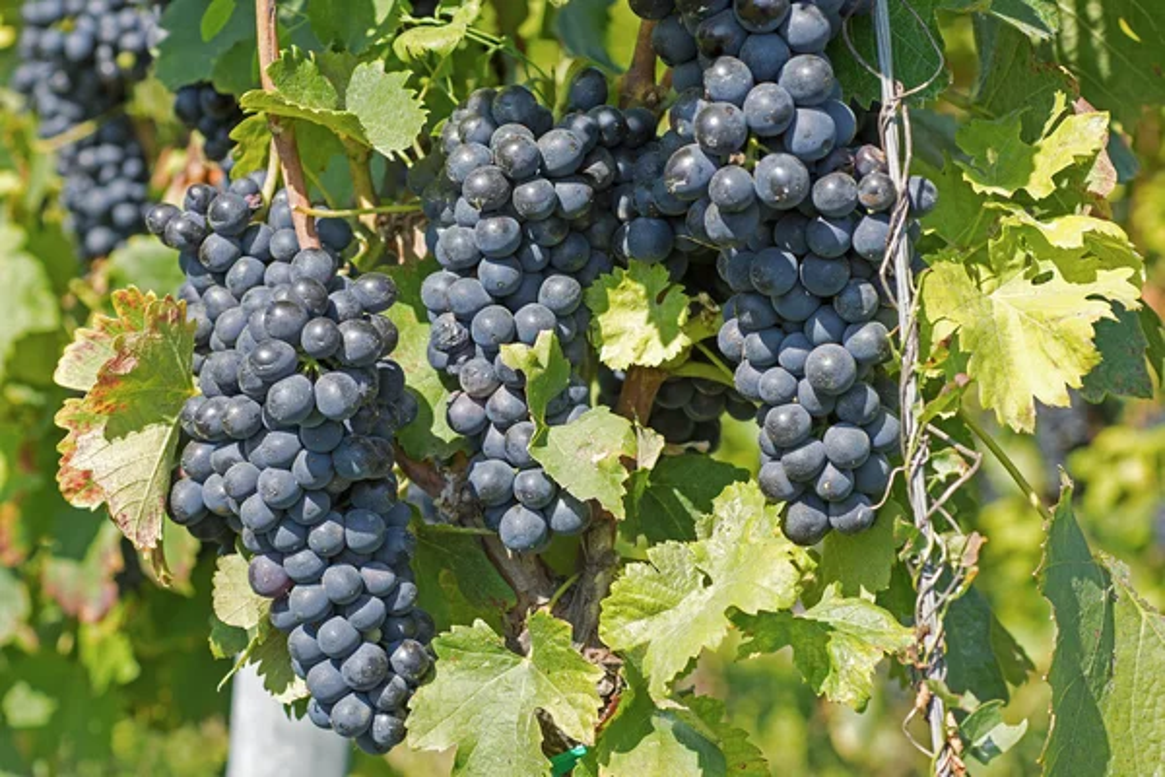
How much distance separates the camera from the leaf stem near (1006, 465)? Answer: about 704 mm
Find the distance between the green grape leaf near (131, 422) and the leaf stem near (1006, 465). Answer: about 294 mm
